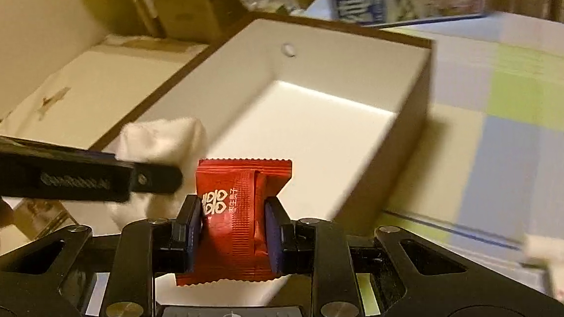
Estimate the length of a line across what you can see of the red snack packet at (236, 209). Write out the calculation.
Actual size ~ 4.5 cm
Opposite edges: (226, 279), (244, 159)
Size in the image = sqrt((244 - 226)**2 + (279 - 159)**2) = 121 px
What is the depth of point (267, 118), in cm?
47.9
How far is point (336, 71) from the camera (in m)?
0.44
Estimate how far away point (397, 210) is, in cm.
32.6
